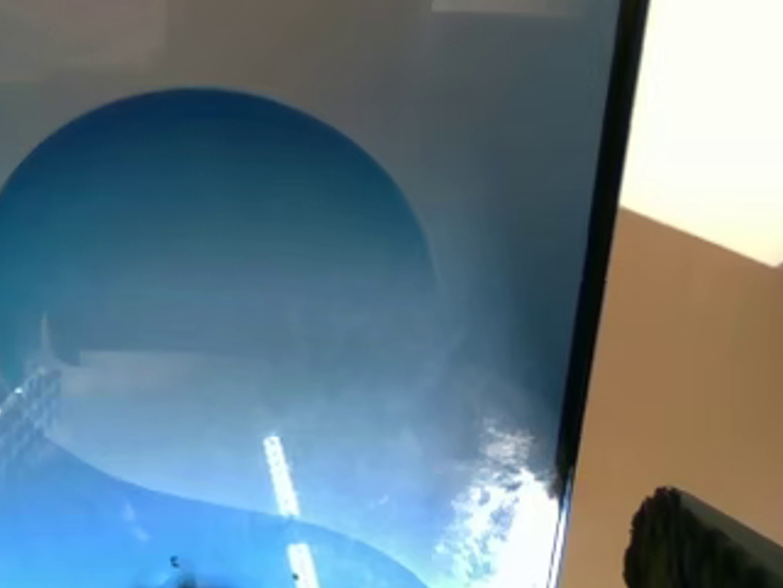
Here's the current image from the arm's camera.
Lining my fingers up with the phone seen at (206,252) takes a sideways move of 0.6 centimetres to the left.
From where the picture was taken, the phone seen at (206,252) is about 7.4 centimetres away.
